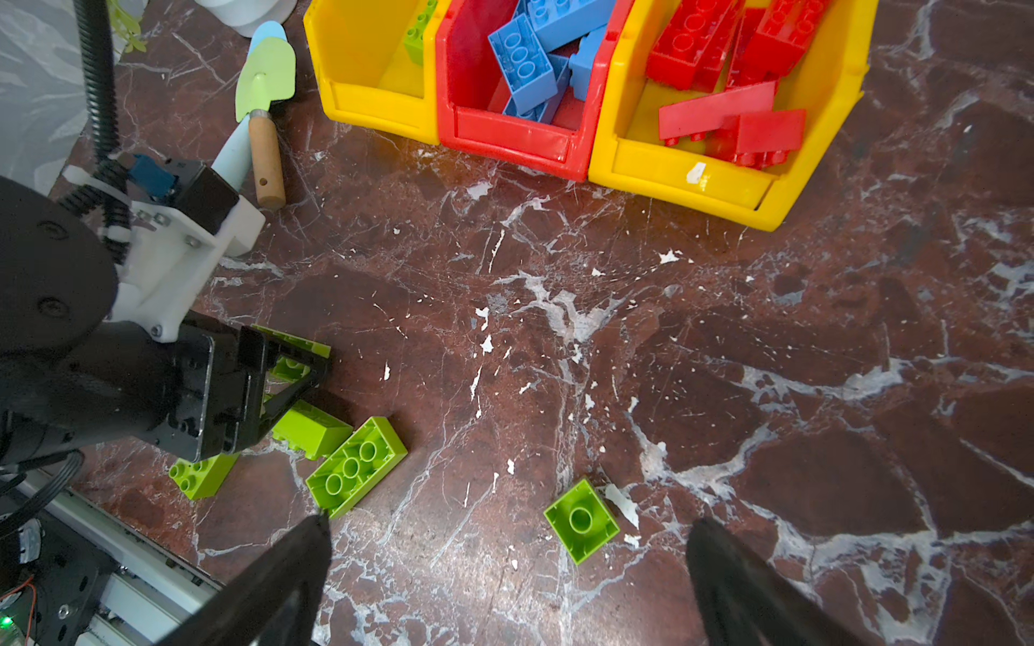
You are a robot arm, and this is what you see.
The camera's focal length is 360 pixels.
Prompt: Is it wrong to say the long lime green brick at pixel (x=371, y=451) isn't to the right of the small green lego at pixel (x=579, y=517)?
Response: No.

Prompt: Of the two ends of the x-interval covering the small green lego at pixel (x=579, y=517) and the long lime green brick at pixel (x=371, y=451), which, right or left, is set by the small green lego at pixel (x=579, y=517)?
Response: Right.

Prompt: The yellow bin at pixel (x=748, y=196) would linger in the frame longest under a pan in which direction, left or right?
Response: Right.

